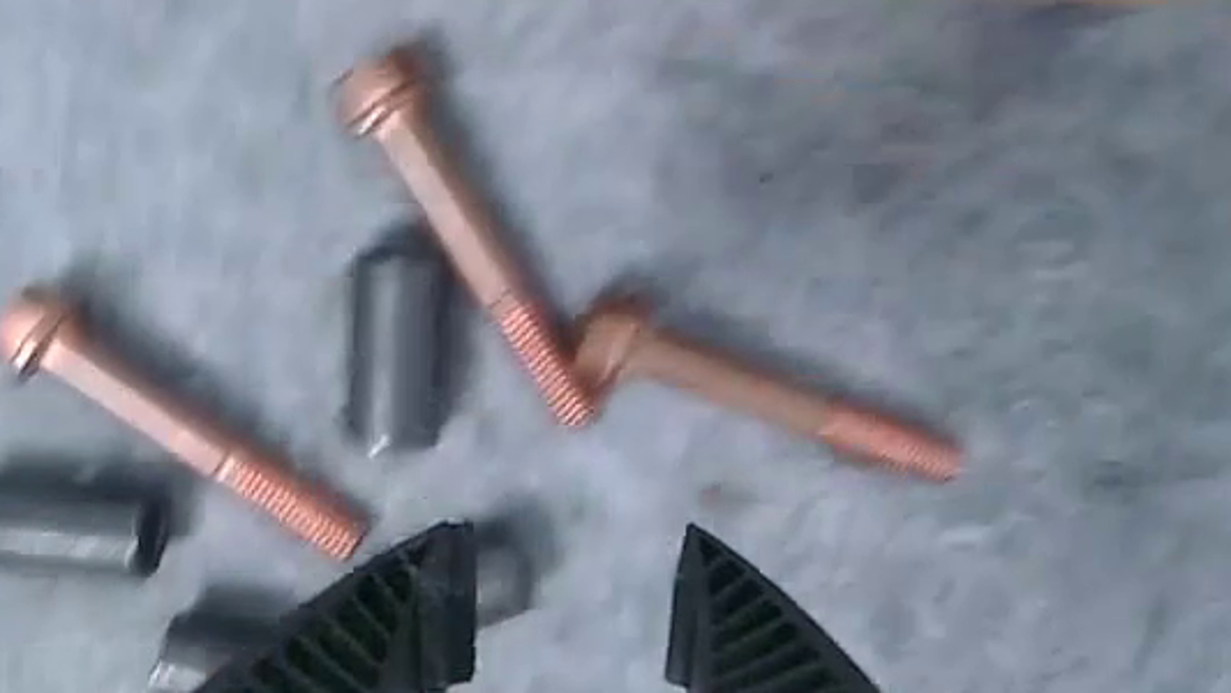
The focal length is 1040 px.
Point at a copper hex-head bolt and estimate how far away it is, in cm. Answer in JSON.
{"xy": [42, 331], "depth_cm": 18.1}
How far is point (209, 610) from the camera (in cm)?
20.8
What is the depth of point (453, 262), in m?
0.186
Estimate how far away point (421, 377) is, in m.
0.183
